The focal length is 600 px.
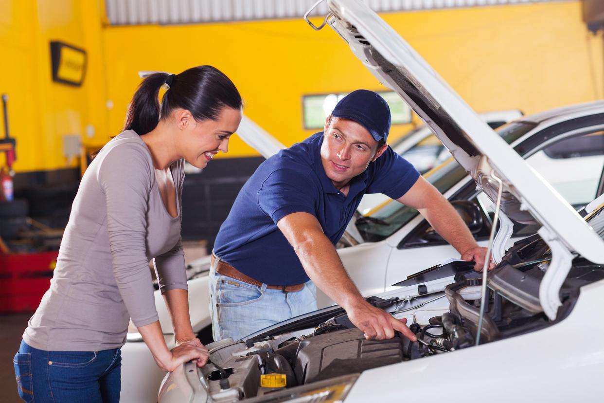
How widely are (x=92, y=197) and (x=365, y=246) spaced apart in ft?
5.91

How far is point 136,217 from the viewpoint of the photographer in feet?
5.19

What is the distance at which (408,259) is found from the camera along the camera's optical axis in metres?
3.05

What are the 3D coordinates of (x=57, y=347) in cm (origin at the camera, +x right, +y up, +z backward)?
(-67, -40, -164)

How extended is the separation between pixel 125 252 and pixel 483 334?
0.99 meters

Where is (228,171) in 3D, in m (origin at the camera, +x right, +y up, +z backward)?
(-1.36, 0.56, -11.05)

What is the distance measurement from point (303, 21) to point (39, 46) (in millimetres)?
4482

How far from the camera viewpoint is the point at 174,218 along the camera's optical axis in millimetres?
1837

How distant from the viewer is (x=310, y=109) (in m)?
11.1

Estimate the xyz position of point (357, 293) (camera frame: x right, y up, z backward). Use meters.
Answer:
(0.17, -0.29, -1.87)

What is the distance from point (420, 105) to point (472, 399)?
3.29ft

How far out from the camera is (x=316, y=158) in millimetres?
2383

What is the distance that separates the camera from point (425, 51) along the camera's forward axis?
35.4 ft

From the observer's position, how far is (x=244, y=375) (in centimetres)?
171

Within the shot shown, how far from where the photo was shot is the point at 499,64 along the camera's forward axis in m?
10.7

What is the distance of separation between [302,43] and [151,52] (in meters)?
2.79

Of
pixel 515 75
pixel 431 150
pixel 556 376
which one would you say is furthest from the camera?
pixel 515 75

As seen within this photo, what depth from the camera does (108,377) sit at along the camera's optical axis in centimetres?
183

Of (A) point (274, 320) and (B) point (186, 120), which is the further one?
(A) point (274, 320)

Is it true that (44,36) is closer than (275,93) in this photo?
Yes

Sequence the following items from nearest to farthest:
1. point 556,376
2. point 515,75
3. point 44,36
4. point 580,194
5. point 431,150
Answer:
point 556,376 < point 580,194 < point 431,150 < point 44,36 < point 515,75

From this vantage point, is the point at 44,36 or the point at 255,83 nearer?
the point at 44,36

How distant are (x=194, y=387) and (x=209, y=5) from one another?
1034 cm
